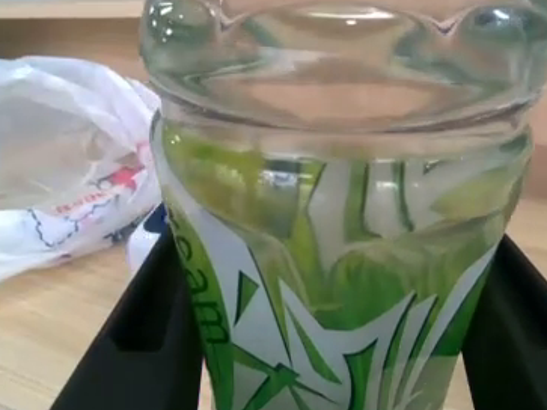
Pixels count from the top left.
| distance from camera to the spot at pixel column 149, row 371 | 7.7 centimetres |
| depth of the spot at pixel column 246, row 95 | 7.5 centimetres |
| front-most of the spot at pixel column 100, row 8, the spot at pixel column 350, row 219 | the spot at pixel column 350, row 219 |
